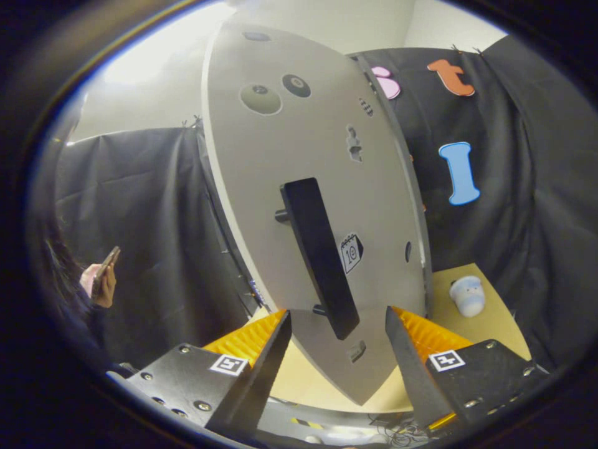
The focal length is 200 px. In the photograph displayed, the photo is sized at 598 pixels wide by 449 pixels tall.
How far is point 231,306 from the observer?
1.002 meters

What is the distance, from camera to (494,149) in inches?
18.10

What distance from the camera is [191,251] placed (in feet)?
3.014

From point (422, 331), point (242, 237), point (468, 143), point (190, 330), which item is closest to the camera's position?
point (422, 331)

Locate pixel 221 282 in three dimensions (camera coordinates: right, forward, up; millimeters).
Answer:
(-426, 1001, -340)

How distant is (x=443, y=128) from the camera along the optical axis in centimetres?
55.3

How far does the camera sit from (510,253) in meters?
0.551

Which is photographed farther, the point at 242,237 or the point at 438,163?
the point at 438,163

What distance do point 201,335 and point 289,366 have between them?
0.568 m

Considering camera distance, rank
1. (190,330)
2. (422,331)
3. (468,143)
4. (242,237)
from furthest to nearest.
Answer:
(190,330) > (468,143) > (242,237) > (422,331)

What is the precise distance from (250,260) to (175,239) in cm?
92.5

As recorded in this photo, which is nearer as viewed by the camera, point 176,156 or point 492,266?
point 492,266

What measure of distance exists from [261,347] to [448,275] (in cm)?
93.0

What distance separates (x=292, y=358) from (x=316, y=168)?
73.8 cm

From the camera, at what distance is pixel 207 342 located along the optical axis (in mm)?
849

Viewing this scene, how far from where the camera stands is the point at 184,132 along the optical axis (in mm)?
917

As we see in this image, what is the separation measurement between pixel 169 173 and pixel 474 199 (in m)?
1.405

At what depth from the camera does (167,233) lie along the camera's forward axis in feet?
2.741

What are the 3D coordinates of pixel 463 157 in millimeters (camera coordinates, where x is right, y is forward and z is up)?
(608, 556, 313)

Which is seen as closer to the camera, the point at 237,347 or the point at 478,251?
the point at 237,347

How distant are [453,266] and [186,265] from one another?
1.291 meters

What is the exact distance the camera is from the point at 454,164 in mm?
589

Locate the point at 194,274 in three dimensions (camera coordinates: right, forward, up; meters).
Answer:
(-0.537, 0.901, -0.272)
